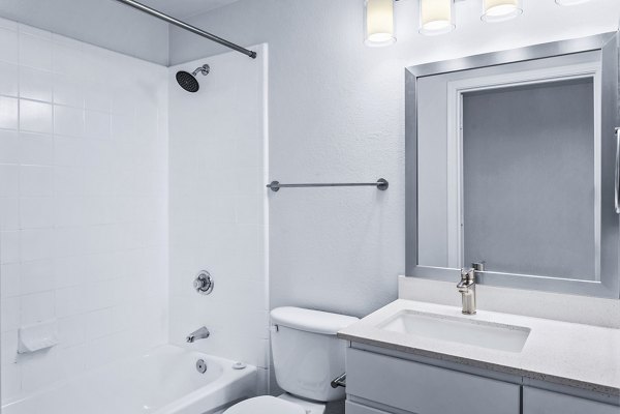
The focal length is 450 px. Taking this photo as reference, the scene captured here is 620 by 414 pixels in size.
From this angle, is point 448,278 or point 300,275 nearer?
point 448,278

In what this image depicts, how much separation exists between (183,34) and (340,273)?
5.51ft

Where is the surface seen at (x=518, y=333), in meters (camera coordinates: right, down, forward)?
(0.70, 0.43, 1.50)

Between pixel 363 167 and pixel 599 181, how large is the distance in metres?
0.89

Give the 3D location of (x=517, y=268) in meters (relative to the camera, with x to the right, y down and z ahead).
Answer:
(0.76, 0.23, 1.65)

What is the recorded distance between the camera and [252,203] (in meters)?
2.35

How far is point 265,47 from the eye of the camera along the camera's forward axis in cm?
228

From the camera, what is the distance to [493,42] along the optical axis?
1688 mm

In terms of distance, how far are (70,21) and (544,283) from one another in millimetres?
2402

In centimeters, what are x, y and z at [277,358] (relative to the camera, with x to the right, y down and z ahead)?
(-15, 68, 202)

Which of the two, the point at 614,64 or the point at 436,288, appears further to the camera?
the point at 436,288

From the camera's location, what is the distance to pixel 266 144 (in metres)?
2.29

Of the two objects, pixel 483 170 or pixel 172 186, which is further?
pixel 172 186

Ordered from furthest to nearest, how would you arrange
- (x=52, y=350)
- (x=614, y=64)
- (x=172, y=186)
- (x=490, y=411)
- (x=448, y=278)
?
(x=172, y=186), (x=52, y=350), (x=448, y=278), (x=614, y=64), (x=490, y=411)

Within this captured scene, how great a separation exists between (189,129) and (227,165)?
36 cm

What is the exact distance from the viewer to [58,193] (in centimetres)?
214

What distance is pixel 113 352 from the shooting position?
2.39 meters

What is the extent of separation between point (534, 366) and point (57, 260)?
2042 mm

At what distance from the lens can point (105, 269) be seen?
7.71 ft

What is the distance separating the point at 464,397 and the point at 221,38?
1921 mm

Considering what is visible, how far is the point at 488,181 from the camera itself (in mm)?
1698

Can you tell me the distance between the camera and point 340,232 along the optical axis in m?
2.08

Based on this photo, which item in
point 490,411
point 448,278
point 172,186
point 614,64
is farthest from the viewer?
point 172,186
